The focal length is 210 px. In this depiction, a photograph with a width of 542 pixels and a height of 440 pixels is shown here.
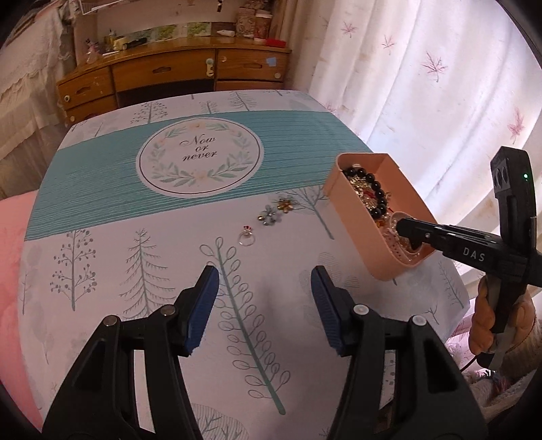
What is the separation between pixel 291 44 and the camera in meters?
0.77

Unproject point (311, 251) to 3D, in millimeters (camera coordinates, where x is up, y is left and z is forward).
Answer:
(-43, -52, 227)

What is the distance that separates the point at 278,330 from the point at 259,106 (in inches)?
17.01

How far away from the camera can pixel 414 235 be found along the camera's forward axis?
0.17m

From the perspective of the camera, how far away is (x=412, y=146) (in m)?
0.39

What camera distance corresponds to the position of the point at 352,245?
0.24 m

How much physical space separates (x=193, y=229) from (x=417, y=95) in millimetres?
512

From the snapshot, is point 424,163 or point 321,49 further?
point 321,49

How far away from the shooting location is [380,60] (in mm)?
403

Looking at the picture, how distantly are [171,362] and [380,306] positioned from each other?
0.23 m

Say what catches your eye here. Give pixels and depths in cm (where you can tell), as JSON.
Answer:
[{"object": "tablecloth", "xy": [101, 176], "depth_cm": 24.6}, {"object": "ring", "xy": [247, 237]}]

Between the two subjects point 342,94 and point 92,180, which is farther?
point 342,94

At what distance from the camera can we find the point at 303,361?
15.4 centimetres

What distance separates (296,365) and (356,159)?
280 millimetres

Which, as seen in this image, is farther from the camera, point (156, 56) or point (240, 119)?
point (156, 56)

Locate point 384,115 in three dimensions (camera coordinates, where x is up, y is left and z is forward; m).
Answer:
(0.242, -0.293, 0.412)

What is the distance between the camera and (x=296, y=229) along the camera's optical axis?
241 mm

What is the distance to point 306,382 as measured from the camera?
0.464 ft
